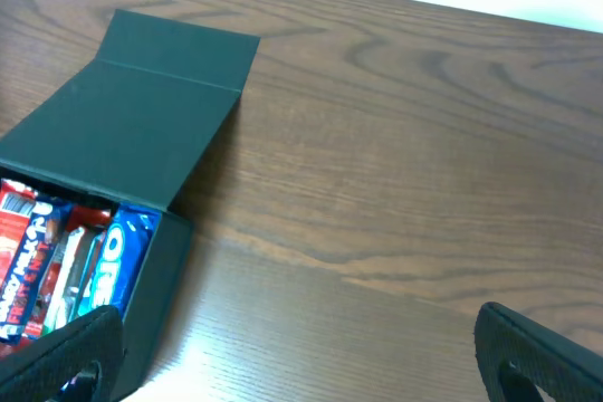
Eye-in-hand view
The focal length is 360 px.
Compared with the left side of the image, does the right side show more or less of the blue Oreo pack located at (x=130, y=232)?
less
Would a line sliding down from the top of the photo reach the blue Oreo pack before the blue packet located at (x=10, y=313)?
yes
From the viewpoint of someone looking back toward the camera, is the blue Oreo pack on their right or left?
right
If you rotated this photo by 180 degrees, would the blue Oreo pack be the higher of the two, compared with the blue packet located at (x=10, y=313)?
no
